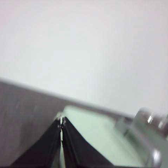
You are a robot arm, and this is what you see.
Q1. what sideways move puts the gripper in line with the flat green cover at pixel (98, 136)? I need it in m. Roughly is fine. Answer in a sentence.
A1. Measured left/right from the fingertips, the flat green cover at pixel (98, 136) sits 0.08 m to the right.

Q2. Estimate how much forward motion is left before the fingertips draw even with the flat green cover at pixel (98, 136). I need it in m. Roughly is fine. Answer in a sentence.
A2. The approach-axis offset between the TCP and the flat green cover at pixel (98, 136) is 0.18 m.

